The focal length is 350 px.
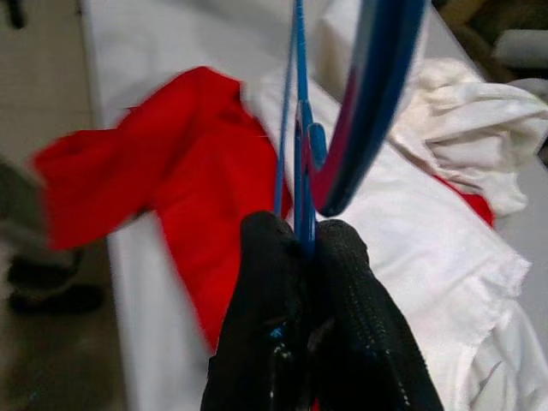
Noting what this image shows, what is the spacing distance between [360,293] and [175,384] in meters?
0.198

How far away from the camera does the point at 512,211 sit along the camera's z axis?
440 mm

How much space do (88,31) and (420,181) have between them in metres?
0.341

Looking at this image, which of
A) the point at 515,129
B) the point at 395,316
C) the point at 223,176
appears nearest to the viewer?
the point at 395,316

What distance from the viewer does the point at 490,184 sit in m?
0.414

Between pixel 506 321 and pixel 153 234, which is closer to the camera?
pixel 153 234

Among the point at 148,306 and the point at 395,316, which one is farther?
the point at 148,306

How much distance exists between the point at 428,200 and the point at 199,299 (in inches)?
8.86

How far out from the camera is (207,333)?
0.717ft

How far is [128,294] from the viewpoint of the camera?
0.227 metres

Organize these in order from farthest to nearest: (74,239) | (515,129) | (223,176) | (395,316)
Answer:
(515,129), (223,176), (74,239), (395,316)

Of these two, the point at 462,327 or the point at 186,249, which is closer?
the point at 186,249

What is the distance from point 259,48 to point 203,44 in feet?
0.248

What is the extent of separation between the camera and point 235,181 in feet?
0.886

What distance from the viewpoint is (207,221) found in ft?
0.836

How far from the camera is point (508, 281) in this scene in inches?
12.18

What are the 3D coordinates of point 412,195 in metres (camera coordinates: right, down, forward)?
(0.129, -0.006, 0.319)

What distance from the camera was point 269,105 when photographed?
0.313m

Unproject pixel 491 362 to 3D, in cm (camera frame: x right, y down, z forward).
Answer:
(18.8, 13.7, 29.4)

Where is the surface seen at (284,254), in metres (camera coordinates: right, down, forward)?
(0.003, 0.011, 0.073)

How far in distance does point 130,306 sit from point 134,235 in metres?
0.049

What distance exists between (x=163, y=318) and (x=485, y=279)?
270 mm

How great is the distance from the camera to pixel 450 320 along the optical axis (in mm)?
283
